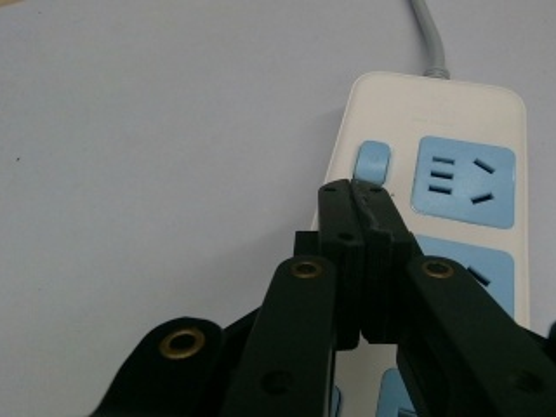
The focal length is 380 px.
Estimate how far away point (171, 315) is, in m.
0.148
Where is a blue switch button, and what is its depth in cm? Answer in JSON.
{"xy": [372, 158], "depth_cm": 13.8}
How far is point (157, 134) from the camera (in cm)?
19.4
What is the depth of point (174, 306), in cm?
15.0
